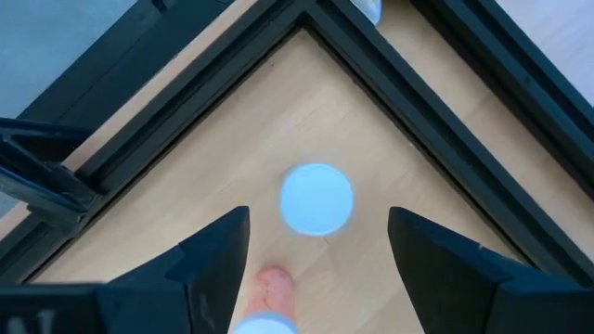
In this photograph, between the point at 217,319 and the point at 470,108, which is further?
the point at 470,108

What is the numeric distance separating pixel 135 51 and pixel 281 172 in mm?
484

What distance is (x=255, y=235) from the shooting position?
16.7 cm

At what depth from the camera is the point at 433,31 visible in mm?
167

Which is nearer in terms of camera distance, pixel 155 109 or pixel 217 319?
pixel 217 319

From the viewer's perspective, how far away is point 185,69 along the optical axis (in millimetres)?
147

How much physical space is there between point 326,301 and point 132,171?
0.411 feet

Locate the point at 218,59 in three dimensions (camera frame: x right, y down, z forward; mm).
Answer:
(-39, -53, 148)

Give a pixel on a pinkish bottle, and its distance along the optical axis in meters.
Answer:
(269, 299), 0.151 meters

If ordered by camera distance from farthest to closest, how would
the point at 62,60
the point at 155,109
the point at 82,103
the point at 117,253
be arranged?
the point at 62,60 → the point at 82,103 → the point at 117,253 → the point at 155,109

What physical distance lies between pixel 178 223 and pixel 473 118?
0.578 ft

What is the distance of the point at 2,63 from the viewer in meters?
0.69

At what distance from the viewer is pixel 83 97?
51.4 cm

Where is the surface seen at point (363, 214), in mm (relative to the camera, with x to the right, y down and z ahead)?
(37, 27, 169)

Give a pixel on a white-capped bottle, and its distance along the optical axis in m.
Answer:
(316, 199), 0.106 m

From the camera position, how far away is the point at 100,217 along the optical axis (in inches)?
6.46

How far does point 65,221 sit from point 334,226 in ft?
0.42

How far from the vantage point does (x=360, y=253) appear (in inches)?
6.66

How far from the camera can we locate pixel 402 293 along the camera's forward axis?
0.558 ft
